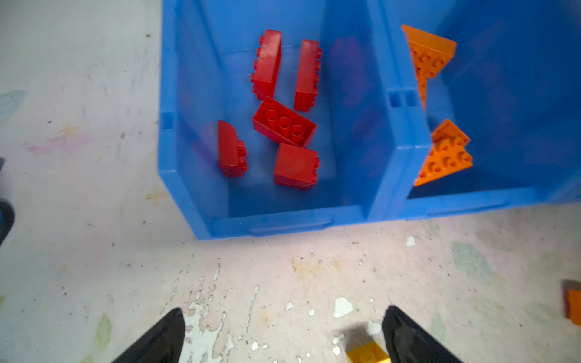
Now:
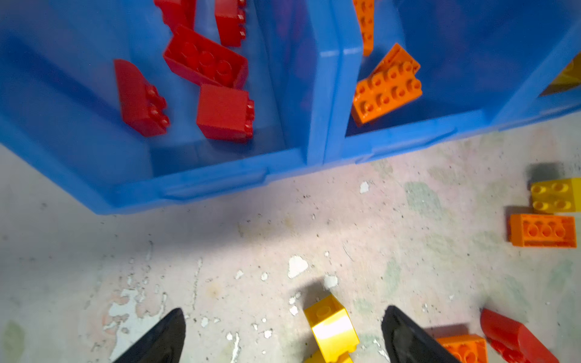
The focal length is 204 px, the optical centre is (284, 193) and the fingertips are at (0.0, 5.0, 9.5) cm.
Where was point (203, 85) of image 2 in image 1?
[281, 143]
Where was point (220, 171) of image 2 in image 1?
[293, 217]
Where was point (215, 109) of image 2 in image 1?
[289, 163]
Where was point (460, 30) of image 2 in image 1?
[510, 115]
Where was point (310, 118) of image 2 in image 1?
[377, 187]
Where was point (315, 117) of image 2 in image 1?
[382, 187]
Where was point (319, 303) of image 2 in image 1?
[362, 348]
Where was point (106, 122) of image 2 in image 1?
[208, 166]
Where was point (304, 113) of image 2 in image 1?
[370, 181]
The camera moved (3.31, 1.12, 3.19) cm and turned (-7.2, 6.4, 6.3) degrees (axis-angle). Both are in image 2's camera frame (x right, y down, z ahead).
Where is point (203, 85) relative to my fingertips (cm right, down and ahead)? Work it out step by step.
Same point in image 1: (281, 143)
Lens distortion: small
With the camera's turn undone = (281, 143) rotated by (7.2, -6.4, -6.3) degrees = (250, 116)
Disparity in x = 250 - 203 = 47 px
Pixels from centre = 250 - 284 = -34 px
Depth = (focal length * move right - pixels from centre * move ahead) / disparity = (204 * 3.31 - (-34) * 3.19) / 47 = (675.24 - (-108.46)) / 47 = 783.7 / 47 = 16.7 cm
Right of the camera ≈ -6.6 cm
Down from the camera ≈ -8.4 cm
From the fingertips = (right, down, depth) - fingertips = (-6.6, -8.4, 16.7) - (0.0, 5.0, 9.5) = (-6.6, -13.4, 7.2) cm
Would the fingertips close on that exact spot? no
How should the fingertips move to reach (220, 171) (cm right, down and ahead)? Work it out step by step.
Same point in image 1: (293, 217)
Lens distortion: small
With the camera's turn undone = (293, 217) rotated by (7.2, -6.4, -6.3) degrees = (271, 191)
Disparity in x = 271 - 220 = 51 px
Pixels from centre = 271 - 284 = -13 px
Depth = (focal length * move right - pixels from centre * move ahead) / disparity = (204 * 3.31 - (-13) * 3.19) / 51 = (675.24 - (-41.47)) / 51 = 716.71 / 51 = 14.1 cm
Right of the camera = (x - centre x) * depth / focal length = (220 - 284) * 14.1 / 204 = -4.4 cm
Down from the camera = (y - centre y) * depth / focal length = (171 - 193) * 14.1 / 204 = -1.5 cm
From the fingertips = (right, down, depth) - fingertips = (-4.4, -1.5, 14.1) - (0.0, 5.0, 9.5) = (-4.4, -6.5, 4.6) cm
Would the fingertips close on that exact spot? no
